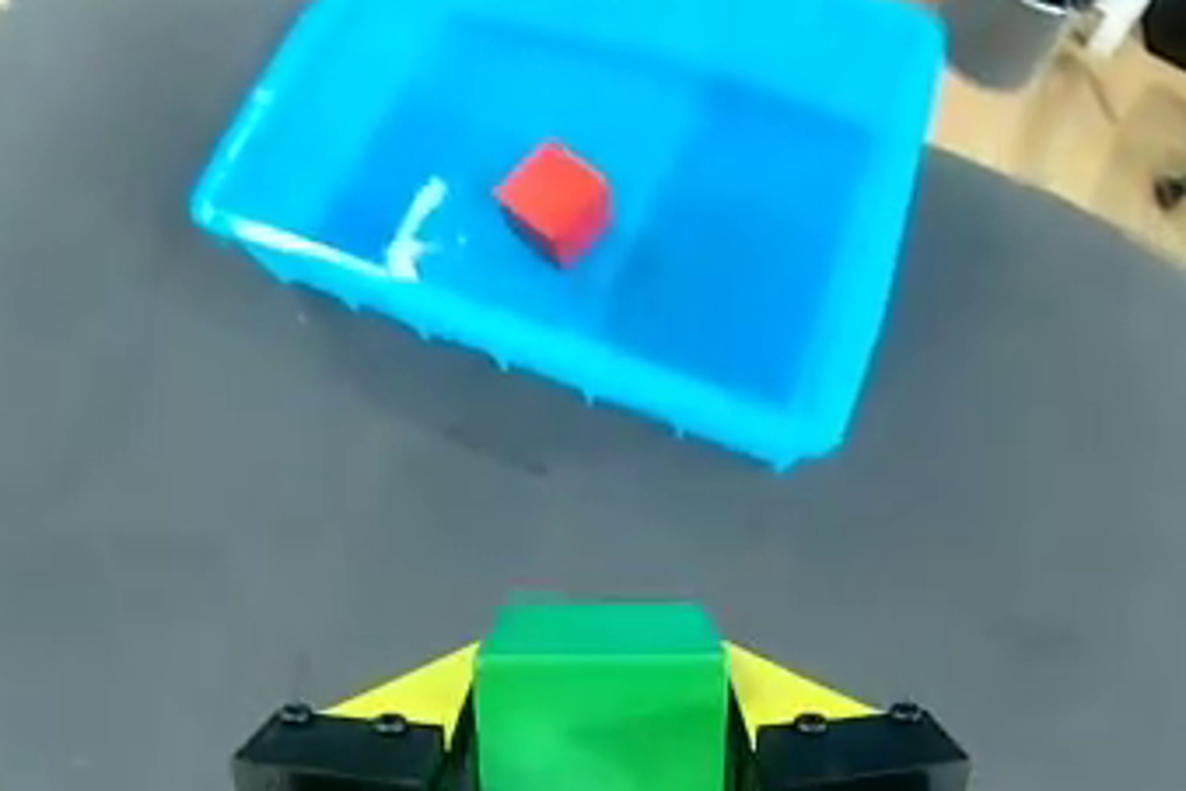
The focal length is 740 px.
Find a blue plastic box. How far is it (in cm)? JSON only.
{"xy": [750, 92], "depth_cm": 29.4}
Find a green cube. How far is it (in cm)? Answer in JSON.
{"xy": [599, 698], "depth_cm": 9.3}
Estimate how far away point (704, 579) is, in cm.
24.9
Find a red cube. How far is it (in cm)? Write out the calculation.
Location: (554, 197)
Edge pixels: (525, 235), (592, 168)
Size in pixels = sqrt((592 - 525)^2 + (235 - 168)^2) = 95 px
True size ≈ 3.4 cm
Distance = focal length * true size / size in pixels = 740 * 3.4 / 95 = 26.5 cm
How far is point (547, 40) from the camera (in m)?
0.30
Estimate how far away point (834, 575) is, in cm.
24.7
